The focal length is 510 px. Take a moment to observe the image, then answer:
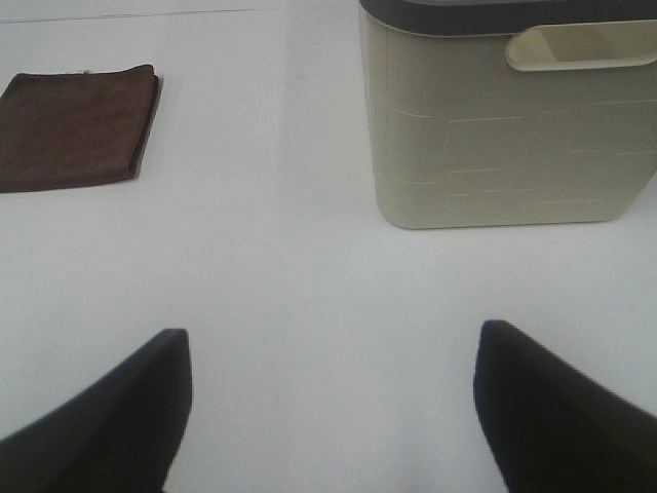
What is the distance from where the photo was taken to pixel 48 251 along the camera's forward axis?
0.44 m

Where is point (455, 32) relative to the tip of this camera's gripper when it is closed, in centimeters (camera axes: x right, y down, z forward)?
(6.7, -13.5, 15.3)

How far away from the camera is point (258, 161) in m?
0.50

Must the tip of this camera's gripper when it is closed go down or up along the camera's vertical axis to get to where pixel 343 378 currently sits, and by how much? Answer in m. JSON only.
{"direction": "down", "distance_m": 0.072}

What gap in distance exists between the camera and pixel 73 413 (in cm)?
8.2

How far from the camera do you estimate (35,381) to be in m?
0.36

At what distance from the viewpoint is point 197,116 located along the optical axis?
1.784ft

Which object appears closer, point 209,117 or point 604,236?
point 604,236

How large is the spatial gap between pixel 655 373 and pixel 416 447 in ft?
0.56

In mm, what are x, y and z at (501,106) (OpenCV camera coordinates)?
(107, -76, 320)

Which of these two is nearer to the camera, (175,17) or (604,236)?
(604,236)

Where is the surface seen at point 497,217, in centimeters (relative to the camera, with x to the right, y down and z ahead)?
(13.6, -0.9, 41.6)

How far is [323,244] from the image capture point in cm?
43.0

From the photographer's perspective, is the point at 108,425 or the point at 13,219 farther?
the point at 13,219

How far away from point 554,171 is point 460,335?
0.14 m

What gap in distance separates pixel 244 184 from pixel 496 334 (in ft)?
1.29

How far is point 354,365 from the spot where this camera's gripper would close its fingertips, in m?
0.25

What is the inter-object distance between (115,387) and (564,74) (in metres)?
0.30

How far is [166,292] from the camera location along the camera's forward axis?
0.41 meters

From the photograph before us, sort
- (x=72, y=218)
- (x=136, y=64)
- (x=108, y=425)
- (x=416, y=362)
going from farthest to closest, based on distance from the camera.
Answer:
(x=136, y=64) > (x=72, y=218) > (x=416, y=362) > (x=108, y=425)

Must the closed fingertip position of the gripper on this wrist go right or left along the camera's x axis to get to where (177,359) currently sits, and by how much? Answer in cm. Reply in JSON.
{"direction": "left", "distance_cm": 3.2}

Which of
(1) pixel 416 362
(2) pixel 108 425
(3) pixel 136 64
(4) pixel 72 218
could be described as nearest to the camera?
(2) pixel 108 425

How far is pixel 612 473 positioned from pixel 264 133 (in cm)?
48.4

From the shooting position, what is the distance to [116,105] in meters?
0.54

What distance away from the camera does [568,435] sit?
80mm

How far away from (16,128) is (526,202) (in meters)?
0.49

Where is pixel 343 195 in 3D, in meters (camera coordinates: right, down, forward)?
(0.013, -0.030, 0.464)
